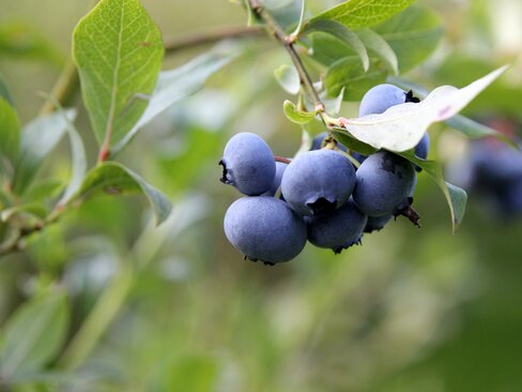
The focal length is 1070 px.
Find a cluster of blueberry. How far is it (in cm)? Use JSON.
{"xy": [315, 191], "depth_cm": 19.1}
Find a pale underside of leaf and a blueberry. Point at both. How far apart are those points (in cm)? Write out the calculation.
Pale underside of leaf: pixel (414, 116), depth ~ 18.5 cm
Blueberry: pixel (264, 229), depth ~ 19.7 cm
Gap across the image ~ 3.3 cm
Depth gap = 19.7 - 18.5 = 1.2 cm
Total distance = sqrt(gap across the image**2 + depth gap**2) = sqrt(3.3**2 + 1.2**2) = 3.5 cm
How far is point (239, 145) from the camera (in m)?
0.203
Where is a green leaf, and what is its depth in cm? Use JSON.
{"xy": [116, 63], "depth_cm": 23.4}
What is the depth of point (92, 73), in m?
0.237
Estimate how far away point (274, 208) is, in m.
0.200
